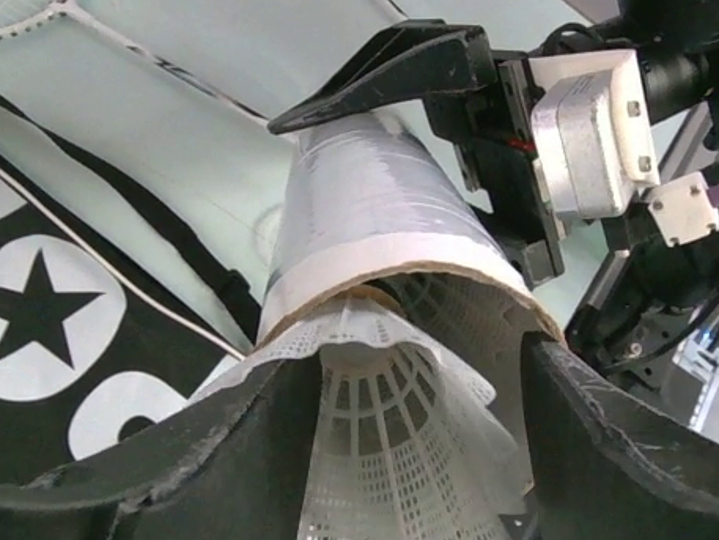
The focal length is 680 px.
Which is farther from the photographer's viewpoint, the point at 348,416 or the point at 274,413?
the point at 348,416

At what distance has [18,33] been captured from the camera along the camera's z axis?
0.510 metres

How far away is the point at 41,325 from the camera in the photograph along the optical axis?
0.422 meters

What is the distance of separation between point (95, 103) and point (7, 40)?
0.078m

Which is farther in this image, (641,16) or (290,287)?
(641,16)

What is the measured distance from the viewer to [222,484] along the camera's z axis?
0.082 m

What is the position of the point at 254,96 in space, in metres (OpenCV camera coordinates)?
(-0.082, -0.137, 0.542)

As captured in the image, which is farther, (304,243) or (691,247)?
(691,247)

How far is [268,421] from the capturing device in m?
0.105

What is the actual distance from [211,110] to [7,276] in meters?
0.188

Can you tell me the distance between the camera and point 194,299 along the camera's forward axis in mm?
463

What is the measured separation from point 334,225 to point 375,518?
0.212ft

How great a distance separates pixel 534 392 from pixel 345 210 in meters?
0.072

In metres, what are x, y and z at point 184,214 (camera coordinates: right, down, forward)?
(-0.121, -0.039, 0.487)

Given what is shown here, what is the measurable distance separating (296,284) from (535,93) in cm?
16.8

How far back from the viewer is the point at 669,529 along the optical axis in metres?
0.054

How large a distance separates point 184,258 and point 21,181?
0.368 feet

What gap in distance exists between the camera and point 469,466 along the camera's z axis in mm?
136

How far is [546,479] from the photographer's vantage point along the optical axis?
0.334 feet

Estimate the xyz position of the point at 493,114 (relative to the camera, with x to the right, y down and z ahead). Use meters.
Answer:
(0.061, -0.071, 0.302)

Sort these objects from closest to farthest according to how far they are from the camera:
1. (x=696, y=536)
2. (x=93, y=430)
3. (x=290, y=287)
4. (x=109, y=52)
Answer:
(x=696, y=536)
(x=290, y=287)
(x=93, y=430)
(x=109, y=52)

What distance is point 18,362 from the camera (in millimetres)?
412

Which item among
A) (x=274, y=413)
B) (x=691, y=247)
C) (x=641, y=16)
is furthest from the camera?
(x=691, y=247)
